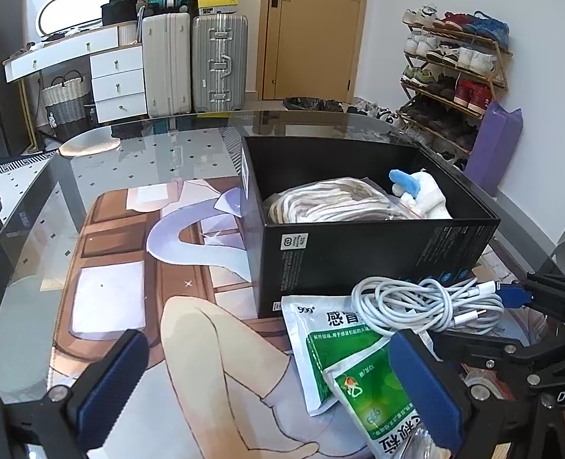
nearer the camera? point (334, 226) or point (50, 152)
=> Point (334, 226)
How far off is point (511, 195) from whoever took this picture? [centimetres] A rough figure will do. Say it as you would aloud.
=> One hundred twenty-four centimetres
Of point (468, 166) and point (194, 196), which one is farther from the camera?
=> Point (468, 166)
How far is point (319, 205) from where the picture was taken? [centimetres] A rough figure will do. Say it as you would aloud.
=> Nineteen centimetres
